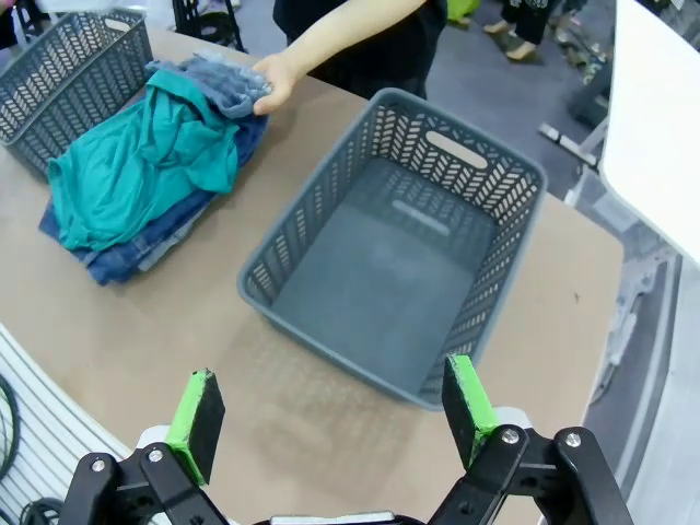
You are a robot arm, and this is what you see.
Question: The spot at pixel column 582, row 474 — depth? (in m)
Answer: 0.074 meters

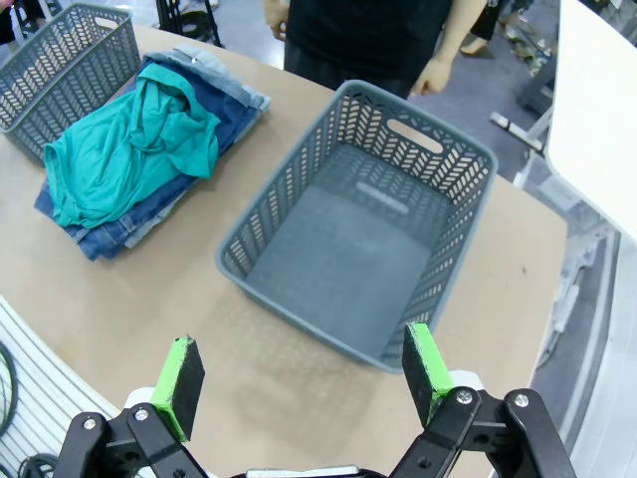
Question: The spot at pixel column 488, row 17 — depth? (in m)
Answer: 1.790 meters

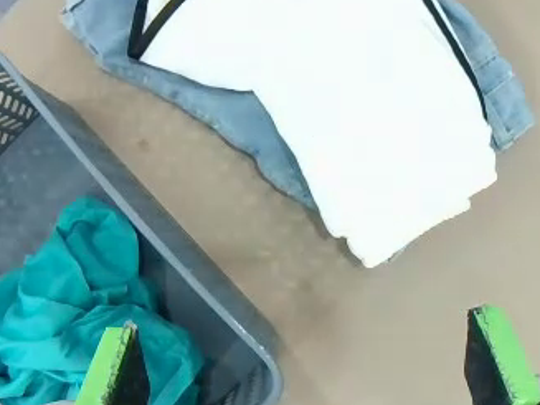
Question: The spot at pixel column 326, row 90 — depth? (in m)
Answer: 0.419 meters

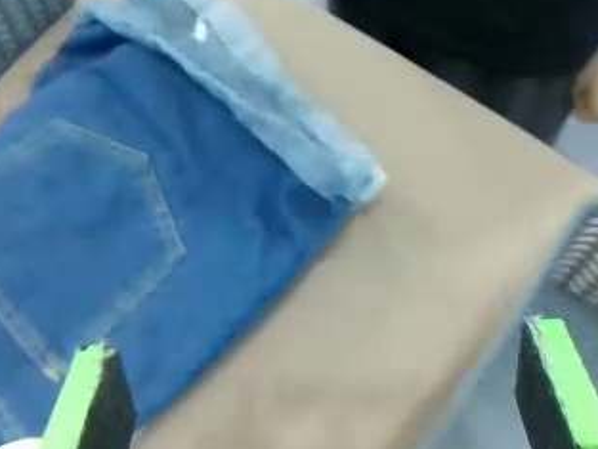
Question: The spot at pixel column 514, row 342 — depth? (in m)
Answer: 0.440 meters

